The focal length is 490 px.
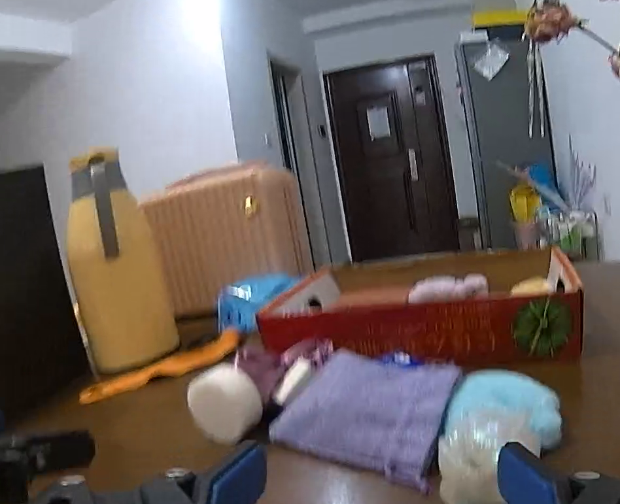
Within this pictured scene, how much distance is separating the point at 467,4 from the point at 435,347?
4.745 meters

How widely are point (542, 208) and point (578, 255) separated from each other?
0.511m

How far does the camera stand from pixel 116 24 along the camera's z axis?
315.7cm

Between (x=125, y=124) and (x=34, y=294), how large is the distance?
9.666 ft

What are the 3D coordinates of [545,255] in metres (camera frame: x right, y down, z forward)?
(0.307, -0.003, 0.587)

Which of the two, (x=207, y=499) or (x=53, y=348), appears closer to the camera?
(x=207, y=499)

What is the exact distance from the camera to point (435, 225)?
4.918m

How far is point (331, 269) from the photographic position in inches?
27.74

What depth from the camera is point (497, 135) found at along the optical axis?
298.6 centimetres

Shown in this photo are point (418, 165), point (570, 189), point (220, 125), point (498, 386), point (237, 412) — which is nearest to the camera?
point (498, 386)

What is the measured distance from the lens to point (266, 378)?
1.361 feet

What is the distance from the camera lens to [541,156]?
9.540 feet

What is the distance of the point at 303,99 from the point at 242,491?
4.632 metres

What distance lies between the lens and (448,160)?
476.5 cm

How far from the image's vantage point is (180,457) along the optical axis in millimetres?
368

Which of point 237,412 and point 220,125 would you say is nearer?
point 237,412

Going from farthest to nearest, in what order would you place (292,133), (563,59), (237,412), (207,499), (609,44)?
(292,133) > (563,59) > (609,44) > (237,412) > (207,499)

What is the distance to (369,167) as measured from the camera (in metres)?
5.032

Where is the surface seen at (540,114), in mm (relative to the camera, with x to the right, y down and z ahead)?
(1462, -963, 2858)

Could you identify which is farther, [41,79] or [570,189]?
[41,79]

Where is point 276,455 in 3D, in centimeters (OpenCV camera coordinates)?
(-2.9, 15.3, 34.7)

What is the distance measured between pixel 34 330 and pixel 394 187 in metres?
4.611

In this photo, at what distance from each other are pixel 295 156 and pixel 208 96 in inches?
54.53
